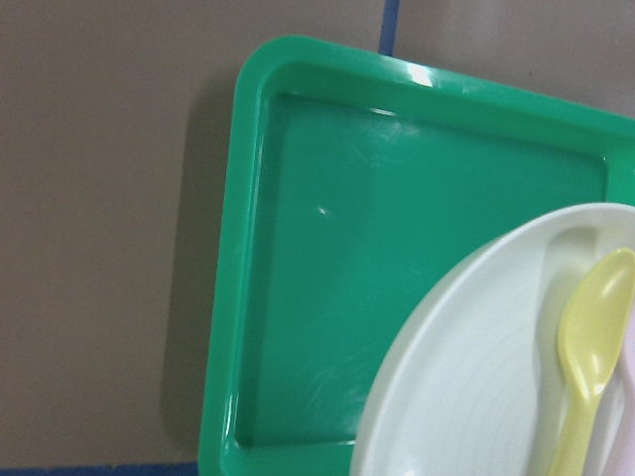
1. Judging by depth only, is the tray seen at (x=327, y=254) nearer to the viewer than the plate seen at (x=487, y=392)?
No.
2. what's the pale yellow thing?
a spoon
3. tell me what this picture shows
a green tray on a brownish surface with blue lines, with a white dish and a yellow spoon at the lower right and something pink at the right edge.
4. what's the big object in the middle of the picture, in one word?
tray
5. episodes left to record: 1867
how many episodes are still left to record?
there are 1867 episodes left to record.
